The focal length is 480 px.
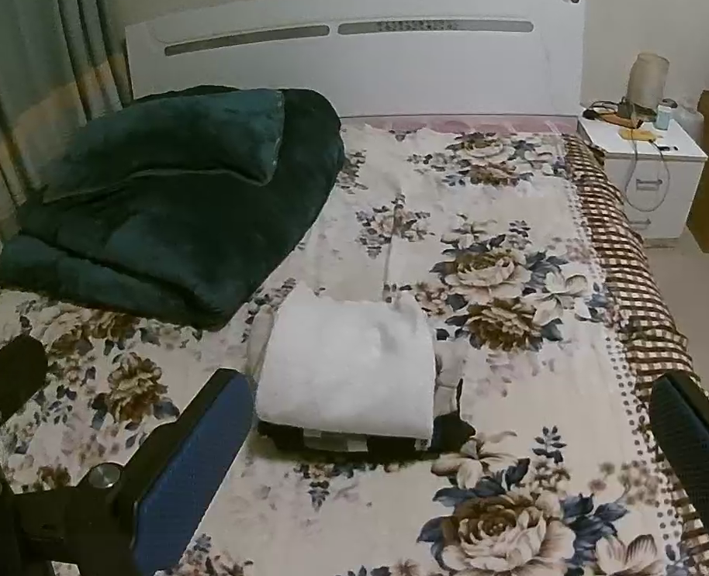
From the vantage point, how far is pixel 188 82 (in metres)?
1.74

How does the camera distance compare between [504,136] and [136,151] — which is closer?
[136,151]

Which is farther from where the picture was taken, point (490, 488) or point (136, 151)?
point (136, 151)

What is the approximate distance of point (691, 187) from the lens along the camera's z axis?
4.622 ft

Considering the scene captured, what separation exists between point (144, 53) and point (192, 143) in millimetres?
937

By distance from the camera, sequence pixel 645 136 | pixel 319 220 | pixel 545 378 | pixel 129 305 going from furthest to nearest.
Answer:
1. pixel 645 136
2. pixel 319 220
3. pixel 129 305
4. pixel 545 378

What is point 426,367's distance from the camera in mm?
681

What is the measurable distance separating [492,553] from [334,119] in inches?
51.52

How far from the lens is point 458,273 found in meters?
1.03

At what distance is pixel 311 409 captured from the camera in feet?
2.17

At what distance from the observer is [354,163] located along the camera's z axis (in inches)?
56.07

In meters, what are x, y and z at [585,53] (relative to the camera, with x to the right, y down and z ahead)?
(0.850, -0.887, 1.489)

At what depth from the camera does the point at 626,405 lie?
0.72 m

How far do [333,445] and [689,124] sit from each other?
182.7cm

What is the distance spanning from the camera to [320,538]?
0.66m

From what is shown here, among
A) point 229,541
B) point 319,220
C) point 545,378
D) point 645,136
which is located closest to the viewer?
point 229,541

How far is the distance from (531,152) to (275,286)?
2.956 ft

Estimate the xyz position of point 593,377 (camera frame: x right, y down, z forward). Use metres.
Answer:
(0.426, 0.173, 0.779)

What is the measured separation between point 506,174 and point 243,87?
1.08m

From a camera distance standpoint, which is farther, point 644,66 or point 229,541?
point 644,66

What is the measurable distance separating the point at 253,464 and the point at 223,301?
343mm

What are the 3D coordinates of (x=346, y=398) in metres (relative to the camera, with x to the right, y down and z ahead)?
(-0.015, 0.155, 0.663)

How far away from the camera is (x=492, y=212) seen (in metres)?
1.18
